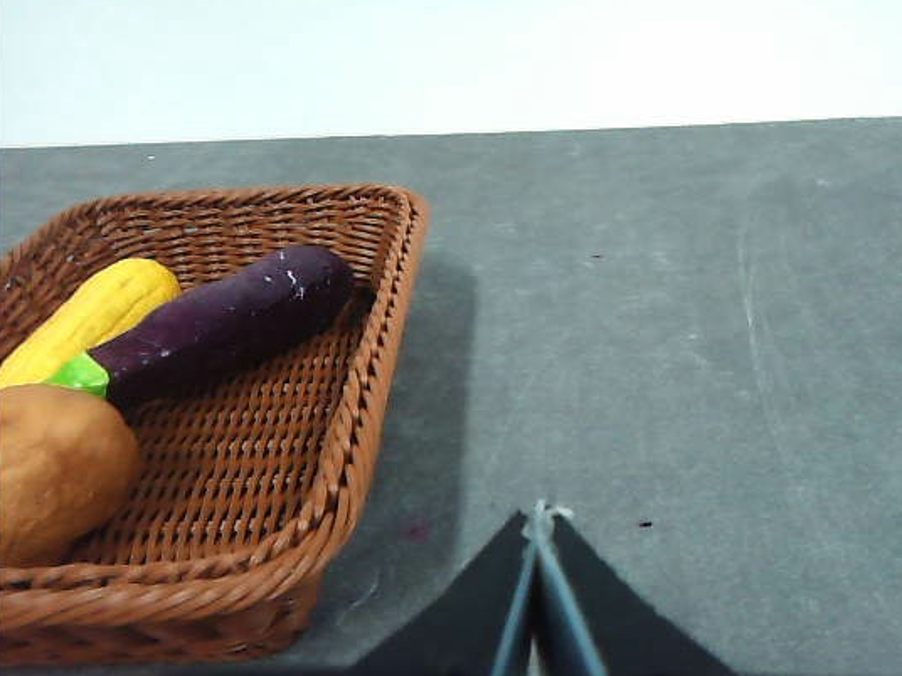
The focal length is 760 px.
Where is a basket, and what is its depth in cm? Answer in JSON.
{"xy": [204, 572], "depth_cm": 19.5}
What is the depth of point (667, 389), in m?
0.37
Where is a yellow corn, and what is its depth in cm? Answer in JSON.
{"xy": [115, 298], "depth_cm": 33.7}
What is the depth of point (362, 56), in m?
0.68
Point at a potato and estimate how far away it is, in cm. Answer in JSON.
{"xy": [66, 446], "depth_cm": 24.2}
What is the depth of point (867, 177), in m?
0.60
